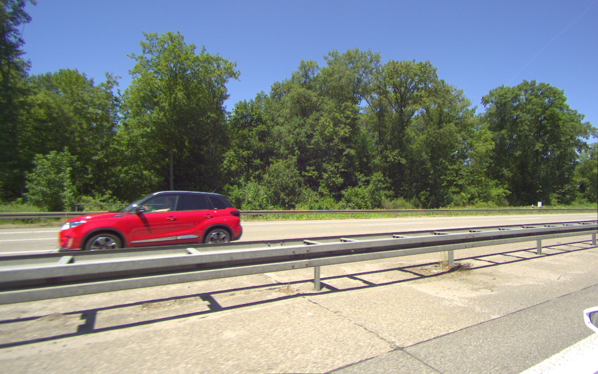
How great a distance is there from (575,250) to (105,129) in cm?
4356

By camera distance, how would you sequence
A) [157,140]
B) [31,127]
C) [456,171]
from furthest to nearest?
[456,171], [157,140], [31,127]

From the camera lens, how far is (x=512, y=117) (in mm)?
63788

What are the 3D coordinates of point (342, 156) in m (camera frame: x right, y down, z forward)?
(6.33, -4.77, 46.89)

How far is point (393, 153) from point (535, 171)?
41581 millimetres

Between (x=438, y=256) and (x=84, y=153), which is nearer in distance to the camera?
(x=438, y=256)

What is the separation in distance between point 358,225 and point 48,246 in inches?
522

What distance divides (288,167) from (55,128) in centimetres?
2818

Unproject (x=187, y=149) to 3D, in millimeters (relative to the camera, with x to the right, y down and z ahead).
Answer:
(-18119, -6123, 48666)

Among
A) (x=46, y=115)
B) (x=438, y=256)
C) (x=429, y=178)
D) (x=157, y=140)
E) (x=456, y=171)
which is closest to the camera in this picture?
(x=438, y=256)

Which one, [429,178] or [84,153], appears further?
[429,178]

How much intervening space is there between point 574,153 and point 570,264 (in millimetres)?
97763

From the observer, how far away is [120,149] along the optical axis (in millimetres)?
37493

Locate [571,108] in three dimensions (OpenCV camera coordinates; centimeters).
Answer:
(5853, -1678, 6630)

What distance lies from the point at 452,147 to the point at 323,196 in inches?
1221

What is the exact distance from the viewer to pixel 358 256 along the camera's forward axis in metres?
4.79

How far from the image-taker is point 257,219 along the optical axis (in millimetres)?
8522

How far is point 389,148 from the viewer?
192 ft

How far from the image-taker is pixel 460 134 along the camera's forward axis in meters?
64.2

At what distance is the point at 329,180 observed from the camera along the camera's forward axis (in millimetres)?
46888

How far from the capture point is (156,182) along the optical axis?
39951 mm

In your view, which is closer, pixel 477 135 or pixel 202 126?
pixel 202 126

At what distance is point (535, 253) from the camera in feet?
27.2
